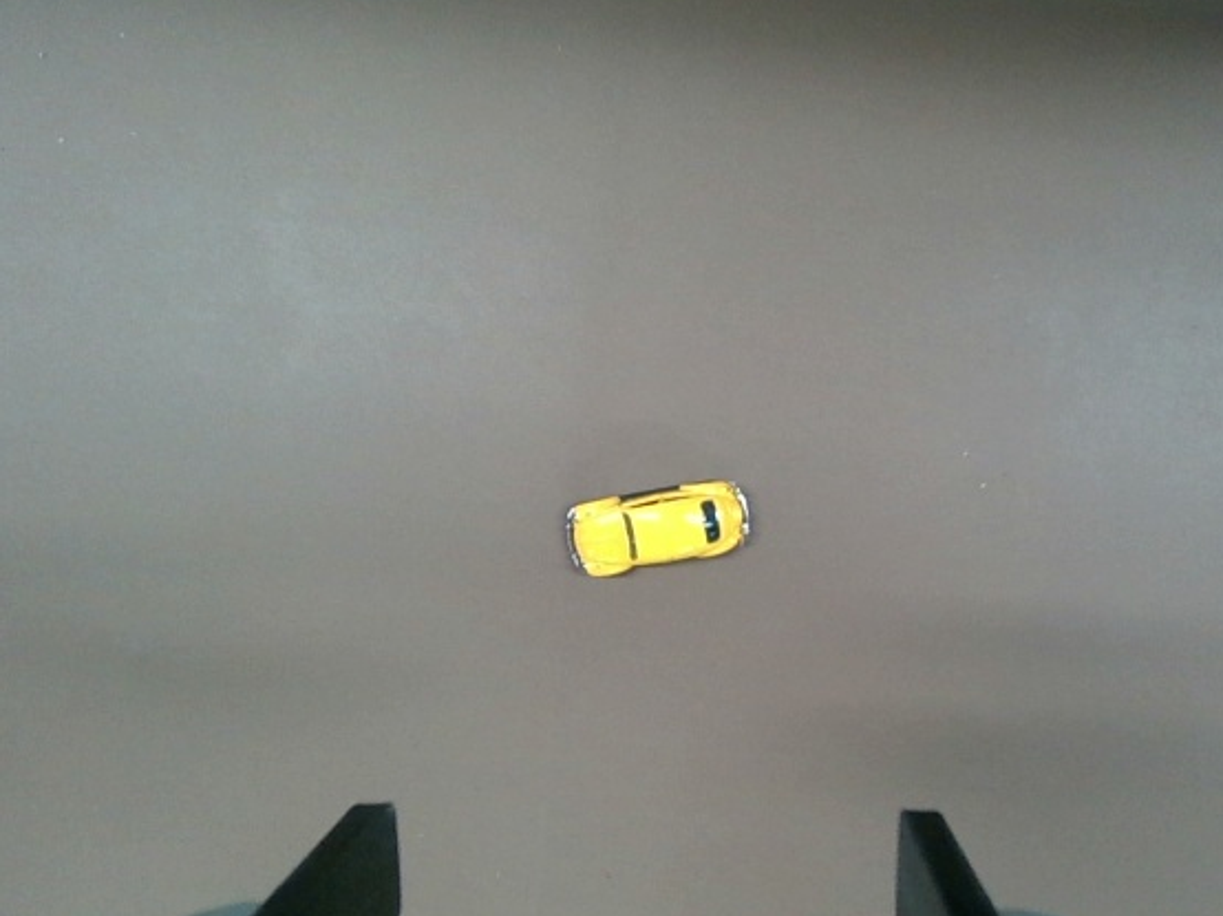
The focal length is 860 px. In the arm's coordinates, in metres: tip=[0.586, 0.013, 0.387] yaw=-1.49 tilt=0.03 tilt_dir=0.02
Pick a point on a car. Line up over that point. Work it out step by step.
Car: at (658, 530)
Where the gripper would land: (688, 557)
Error right in the image: about -0.017 m
Error up in the image: about 0.020 m
Image right, in the arm's axes = (cos(yaw), sin(yaw)) = (cos(-1.49), sin(-1.49)) = (0.081, -0.997)
Image up, in the arm's axes = (-sin(yaw), cos(yaw)) = (0.997, 0.081)
Move = error right * image right + error up * image up = -0.017 * (0.081, -0.997) + 0.020 * (0.997, 0.081) = (0.019, 0.019) m
Goal = tip + move = (0.586, 0.013) + (0.019, 0.019) = (0.605, 0.032) m
Distance to move = sqrt(0.019^2 + 0.019^2) = 0.027 m
Lined up to begin with (within 0.02 m)? 0.027 >= 0.02, so no
